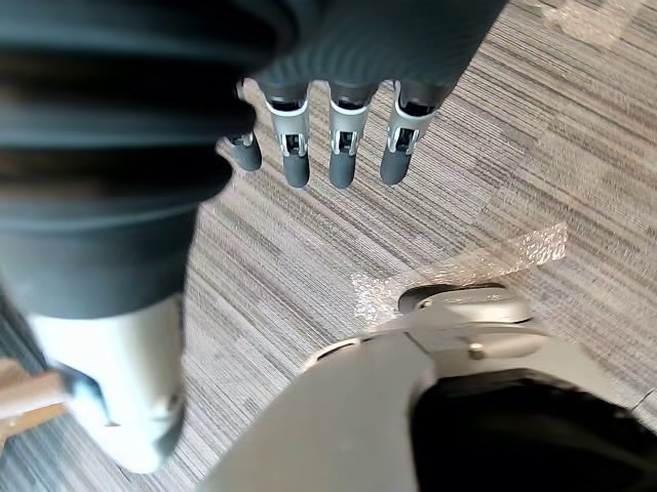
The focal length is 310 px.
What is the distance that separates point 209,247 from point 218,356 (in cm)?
26.2

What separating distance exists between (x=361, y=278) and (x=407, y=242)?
0.369 feet

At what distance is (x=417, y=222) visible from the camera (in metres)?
0.59

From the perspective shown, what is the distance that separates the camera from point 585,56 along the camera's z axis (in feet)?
1.74

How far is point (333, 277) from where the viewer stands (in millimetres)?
643

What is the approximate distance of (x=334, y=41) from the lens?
6.2 cm

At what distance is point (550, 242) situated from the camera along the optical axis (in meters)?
0.53

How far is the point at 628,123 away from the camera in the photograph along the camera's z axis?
507 millimetres

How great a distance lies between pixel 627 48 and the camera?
0.51m

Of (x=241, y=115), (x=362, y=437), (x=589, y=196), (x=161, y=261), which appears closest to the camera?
(x=241, y=115)

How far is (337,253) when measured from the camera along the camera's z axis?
641 mm

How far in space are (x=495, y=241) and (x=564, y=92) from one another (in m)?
0.28

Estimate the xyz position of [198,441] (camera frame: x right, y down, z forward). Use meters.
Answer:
(-0.293, 0.443, 0.746)

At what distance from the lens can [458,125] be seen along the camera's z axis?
580mm

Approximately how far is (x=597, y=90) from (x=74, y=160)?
750mm

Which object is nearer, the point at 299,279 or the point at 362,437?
the point at 362,437

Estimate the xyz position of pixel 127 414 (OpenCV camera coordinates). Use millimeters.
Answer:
(-76, 62, 121)

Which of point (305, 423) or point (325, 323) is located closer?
point (305, 423)

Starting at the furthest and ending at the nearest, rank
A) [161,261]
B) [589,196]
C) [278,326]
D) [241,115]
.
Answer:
[278,326], [589,196], [161,261], [241,115]

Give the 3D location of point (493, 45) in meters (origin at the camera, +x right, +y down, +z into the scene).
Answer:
(0.321, -0.395, 0.572)

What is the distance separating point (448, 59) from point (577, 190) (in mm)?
612

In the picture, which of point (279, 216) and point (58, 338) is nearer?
point (58, 338)

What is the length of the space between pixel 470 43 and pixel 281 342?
66.3 centimetres
